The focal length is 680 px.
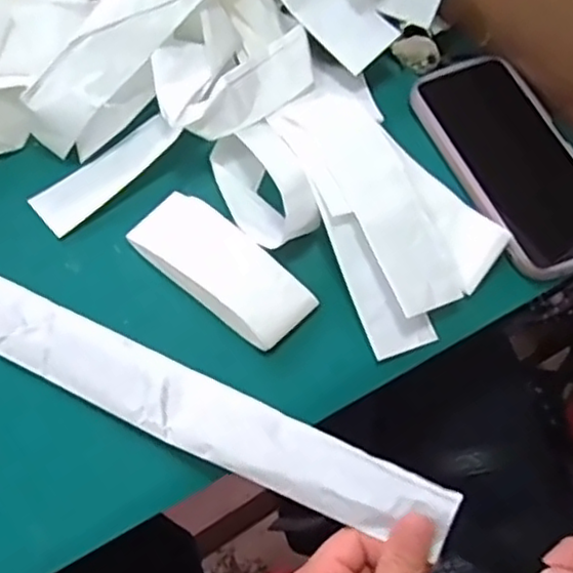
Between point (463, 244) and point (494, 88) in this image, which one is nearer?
point (463, 244)

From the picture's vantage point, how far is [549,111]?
520 mm

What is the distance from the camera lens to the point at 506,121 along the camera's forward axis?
548 mm

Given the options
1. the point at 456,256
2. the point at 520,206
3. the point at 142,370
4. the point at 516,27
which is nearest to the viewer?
the point at 142,370

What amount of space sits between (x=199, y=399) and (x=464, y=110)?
0.33 metres

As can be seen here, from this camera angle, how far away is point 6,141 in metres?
0.47

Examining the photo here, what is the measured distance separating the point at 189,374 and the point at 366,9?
301 mm

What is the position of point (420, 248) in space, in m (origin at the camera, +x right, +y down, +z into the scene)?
(0.083, -0.023, 0.443)

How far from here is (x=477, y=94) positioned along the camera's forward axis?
550 millimetres

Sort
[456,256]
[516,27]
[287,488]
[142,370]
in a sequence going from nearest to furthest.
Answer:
[287,488]
[142,370]
[456,256]
[516,27]

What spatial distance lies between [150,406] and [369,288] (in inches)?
6.12

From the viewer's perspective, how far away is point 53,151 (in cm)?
46.2

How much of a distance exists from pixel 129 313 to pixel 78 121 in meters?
0.13

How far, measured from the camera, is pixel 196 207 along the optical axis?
17.58 inches

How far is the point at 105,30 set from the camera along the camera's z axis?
0.45m

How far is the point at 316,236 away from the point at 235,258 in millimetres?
56

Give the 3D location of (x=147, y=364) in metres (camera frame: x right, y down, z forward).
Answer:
(-0.082, 0.046, 0.393)

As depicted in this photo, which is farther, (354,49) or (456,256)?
(354,49)

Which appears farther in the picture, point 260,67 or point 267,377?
point 260,67

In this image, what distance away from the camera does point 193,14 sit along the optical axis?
48.1cm

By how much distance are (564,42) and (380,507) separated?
325mm

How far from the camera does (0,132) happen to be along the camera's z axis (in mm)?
466

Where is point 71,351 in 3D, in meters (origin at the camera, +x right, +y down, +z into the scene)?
(-0.127, 0.038, 0.390)
